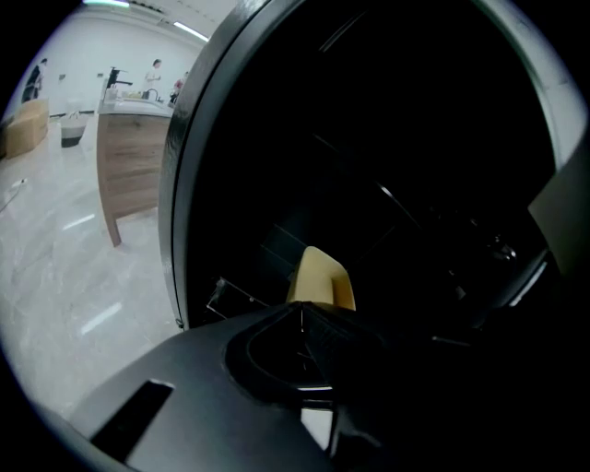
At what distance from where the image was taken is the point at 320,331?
0.080m

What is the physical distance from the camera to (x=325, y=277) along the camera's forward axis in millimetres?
274

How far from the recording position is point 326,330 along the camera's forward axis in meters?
0.073

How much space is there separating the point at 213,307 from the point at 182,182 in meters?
0.228

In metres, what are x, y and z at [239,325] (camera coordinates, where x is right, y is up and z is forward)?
(-0.031, -0.049, 0.064)

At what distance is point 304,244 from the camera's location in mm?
398

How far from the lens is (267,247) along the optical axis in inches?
16.45

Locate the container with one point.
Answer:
(322, 279)

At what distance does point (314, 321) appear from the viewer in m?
0.086

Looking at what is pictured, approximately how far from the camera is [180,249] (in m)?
0.083

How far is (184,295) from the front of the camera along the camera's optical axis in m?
0.119

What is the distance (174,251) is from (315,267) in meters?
0.227

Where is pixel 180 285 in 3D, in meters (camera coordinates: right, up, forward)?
(-0.116, -0.050, 0.110)
